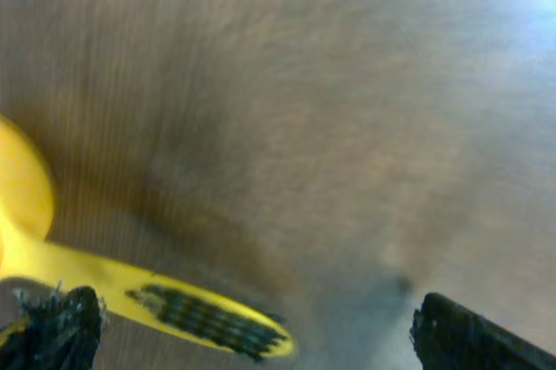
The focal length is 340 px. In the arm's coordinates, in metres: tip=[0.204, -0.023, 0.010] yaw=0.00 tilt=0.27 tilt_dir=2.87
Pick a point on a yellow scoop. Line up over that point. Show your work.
Yellow scoop: at (0, 229)
Where the gripper would land: (278, 263)
Gap right in the image: about -0.102 m
Gap up in the image: about 0.007 m
Image right, in the arm's axes = (cos(yaw), sin(yaw)) = (cos(0.00), sin(0.00)) = (1.000, 0.000)
Image up, in the arm's axes = (-sin(yaw), cos(yaw)) = (0.000, 1.000)
Move = gap right * image right + gap up * image up = -0.102 * (1.000, 0.000) + 0.007 * (0.000, 1.000) = (-0.102, 0.007) m
Target = tip + move = (0.204, -0.023) + (-0.102, 0.007) = (0.102, -0.016) m
Distance to move = sqrt((-0.102)^2 + 0.007^2) = 0.102 m
Lined up before the move (within 0.02 m)? 0.102 >= 0.02, so no
